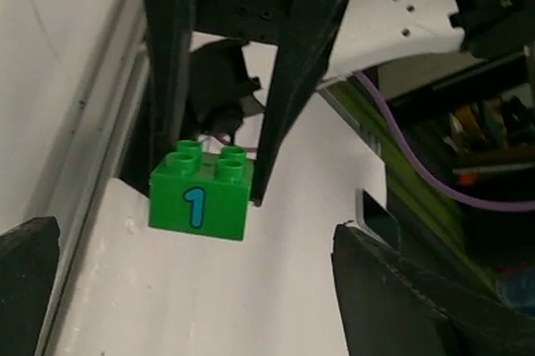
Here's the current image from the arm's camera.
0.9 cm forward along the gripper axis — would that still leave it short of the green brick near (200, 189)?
yes
